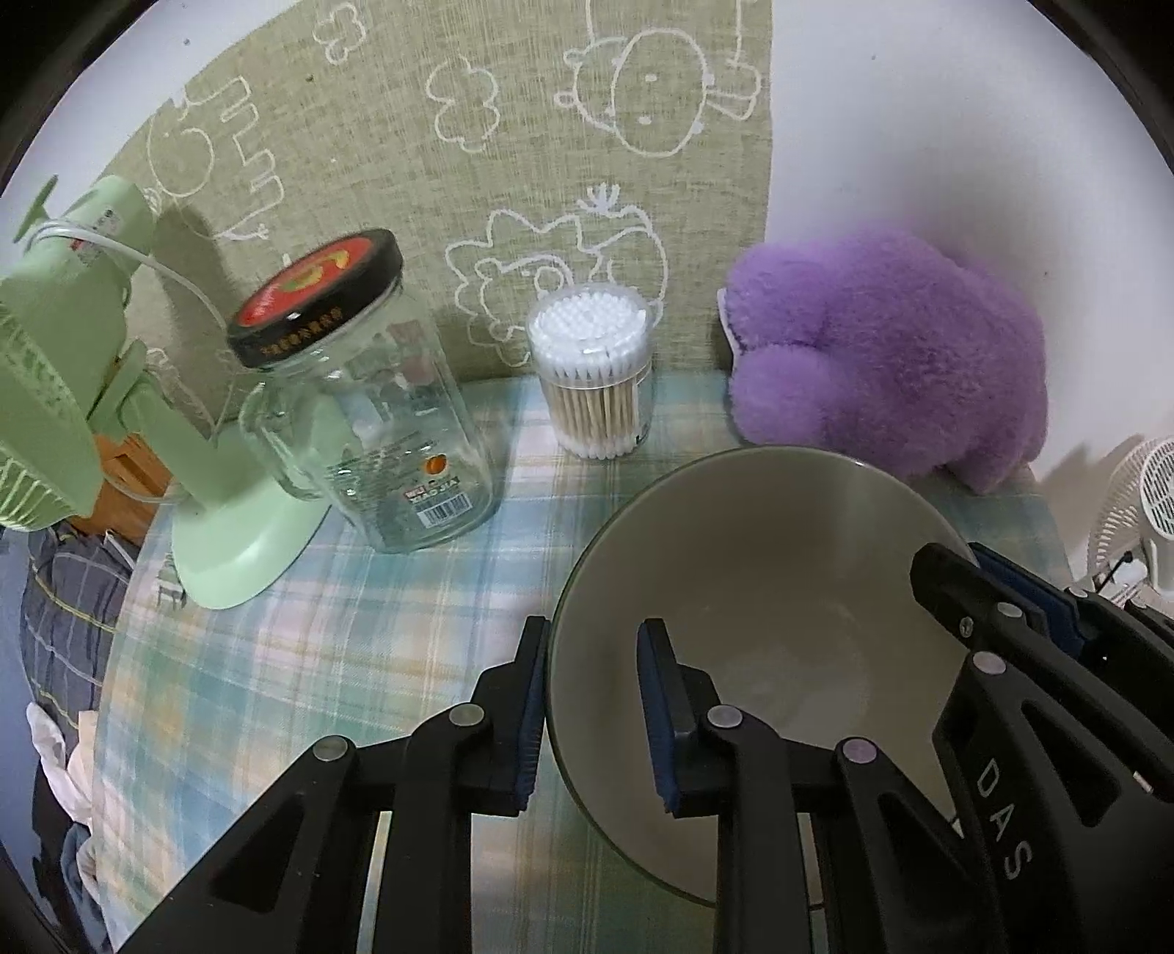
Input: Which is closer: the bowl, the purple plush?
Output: The bowl
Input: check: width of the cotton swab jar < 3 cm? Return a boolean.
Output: False
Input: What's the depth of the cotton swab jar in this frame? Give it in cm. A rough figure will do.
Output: 18 cm
